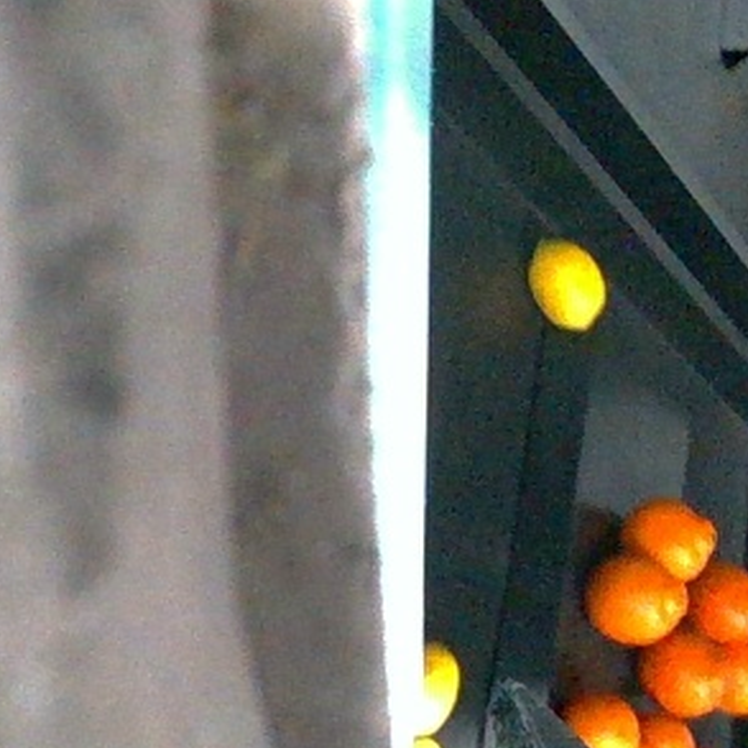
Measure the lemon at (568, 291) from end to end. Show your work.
Physical span ≈ 7.9 cm
Edge pixels: (568, 243), (568, 330)
Span in the image = 330 - 243 = 87 px
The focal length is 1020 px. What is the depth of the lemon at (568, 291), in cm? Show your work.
Distance from the camera = focal length * physical span / span in the image = 1020 * 7.9 / 87 = 92.6 cm
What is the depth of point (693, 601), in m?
1.02
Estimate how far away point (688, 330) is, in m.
1.11
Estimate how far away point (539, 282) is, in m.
0.92
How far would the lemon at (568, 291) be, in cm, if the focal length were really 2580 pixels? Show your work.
Distance from the camera = focal length * physical span / span in the image = 2580 * 7.9 / 87 = 234.3 cm
